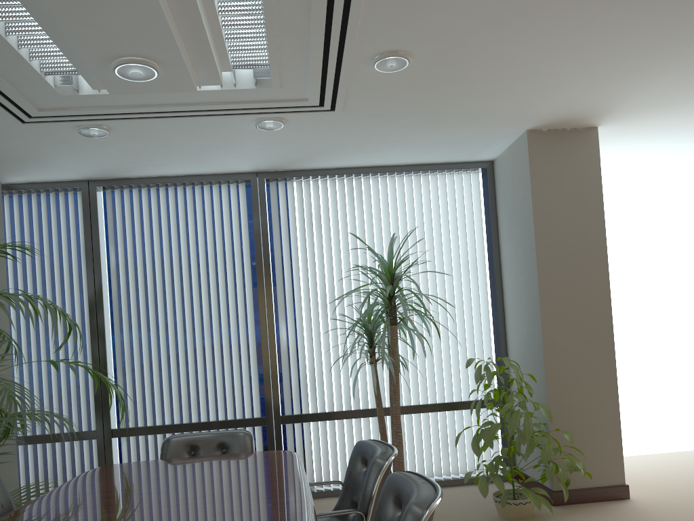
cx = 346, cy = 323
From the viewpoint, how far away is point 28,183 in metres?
5.36

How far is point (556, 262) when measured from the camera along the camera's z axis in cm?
485

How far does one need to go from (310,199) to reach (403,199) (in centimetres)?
89

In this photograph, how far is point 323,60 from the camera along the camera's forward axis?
3.37m

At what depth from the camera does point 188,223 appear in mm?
5594

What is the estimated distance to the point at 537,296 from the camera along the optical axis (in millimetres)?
4872

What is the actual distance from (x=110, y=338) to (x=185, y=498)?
3085mm

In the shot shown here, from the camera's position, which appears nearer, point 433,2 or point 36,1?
point 36,1

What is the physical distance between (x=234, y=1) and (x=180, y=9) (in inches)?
14.8

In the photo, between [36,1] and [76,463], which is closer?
[36,1]

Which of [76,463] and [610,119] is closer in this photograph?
[610,119]

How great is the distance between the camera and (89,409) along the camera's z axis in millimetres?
5511

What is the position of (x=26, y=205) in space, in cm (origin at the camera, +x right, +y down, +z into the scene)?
(-292, -108, 545)

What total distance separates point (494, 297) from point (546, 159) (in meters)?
1.41

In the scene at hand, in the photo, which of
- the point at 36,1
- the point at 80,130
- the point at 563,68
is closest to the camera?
the point at 36,1

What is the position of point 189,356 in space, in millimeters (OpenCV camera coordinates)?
(-1465, 300, 5556)

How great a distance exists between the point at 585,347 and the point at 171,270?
3722 millimetres

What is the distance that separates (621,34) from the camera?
3.32 m

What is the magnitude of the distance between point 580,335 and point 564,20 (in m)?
2.52

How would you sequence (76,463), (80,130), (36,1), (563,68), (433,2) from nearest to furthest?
(36,1) < (433,2) < (563,68) < (80,130) < (76,463)

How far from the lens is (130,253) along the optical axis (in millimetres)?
5526

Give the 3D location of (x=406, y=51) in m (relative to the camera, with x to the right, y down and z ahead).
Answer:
(0.34, -1.53, 3.35)

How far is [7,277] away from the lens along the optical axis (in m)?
5.48
